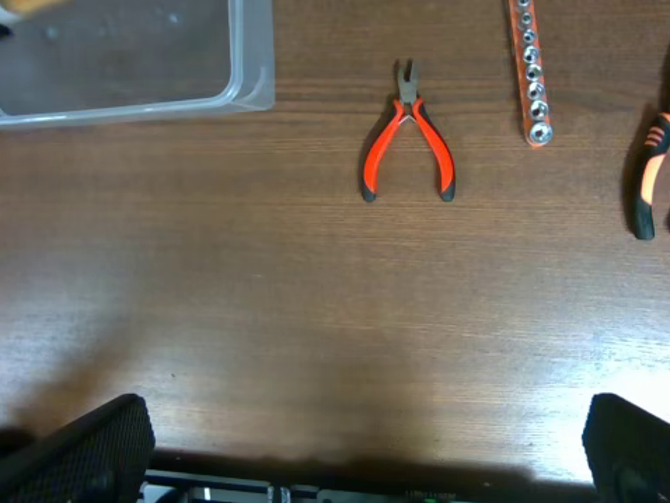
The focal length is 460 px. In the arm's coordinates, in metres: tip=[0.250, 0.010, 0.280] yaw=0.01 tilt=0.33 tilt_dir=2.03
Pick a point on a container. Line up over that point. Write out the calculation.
Container: at (105, 60)
Spot straight below the gripper: (415, 246)
Gap right in the picture: about -0.277 m
Gap up in the picture: about 0.162 m
Picture right, in the arm's axes = (cos(yaw), sin(yaw)) = (cos(0.01), sin(0.01)) = (1.000, 0.010)
Picture up, in the arm's axes = (-sin(yaw), cos(yaw)) = (-0.010, 1.000)
Move = gap right * picture right + gap up * picture up = -0.277 * (1.000, 0.010) + 0.162 * (-0.010, 1.000) = (-0.279, 0.159) m
Goal = tip + move = (0.250, 0.010) + (-0.279, 0.159) = (-0.029, 0.169) m
Length of the move = sqrt((-0.279)^2 + 0.159^2) = 0.321 m
Lined up before the move (within 0.02 m)? 0.321 >= 0.02, so no
